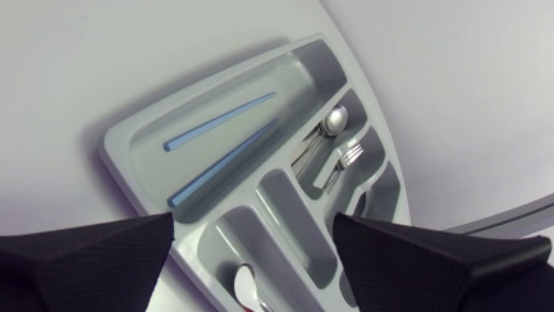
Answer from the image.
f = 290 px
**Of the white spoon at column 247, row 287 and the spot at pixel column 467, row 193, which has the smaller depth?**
the white spoon at column 247, row 287

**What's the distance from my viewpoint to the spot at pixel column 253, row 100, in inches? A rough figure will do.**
13 in

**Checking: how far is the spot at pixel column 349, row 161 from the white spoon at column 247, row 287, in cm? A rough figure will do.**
27 cm

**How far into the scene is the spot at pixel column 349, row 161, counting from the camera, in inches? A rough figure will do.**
17 in

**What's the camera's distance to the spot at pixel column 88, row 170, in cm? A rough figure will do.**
17 cm

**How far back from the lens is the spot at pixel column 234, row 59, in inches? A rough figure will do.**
13 in

